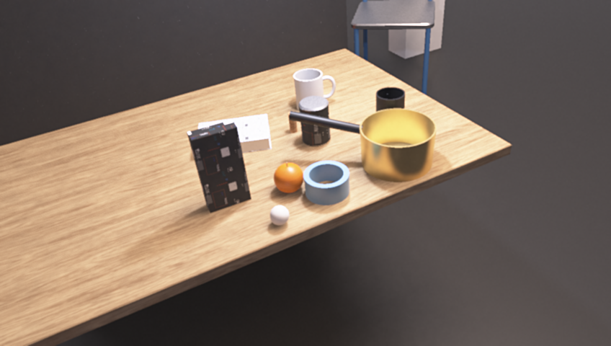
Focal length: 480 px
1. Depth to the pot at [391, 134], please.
Maybe 1.18 m.
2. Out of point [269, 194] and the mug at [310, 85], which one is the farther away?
The mug at [310, 85] sits farther back.
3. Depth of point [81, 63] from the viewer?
About 1.35 m.
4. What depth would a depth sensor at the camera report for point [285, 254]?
Somewhere near 1.85 m.
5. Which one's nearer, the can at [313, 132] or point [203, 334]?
The can at [313, 132] is nearer the lens.
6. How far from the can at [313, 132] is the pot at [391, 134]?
Roughly 0.19 m.
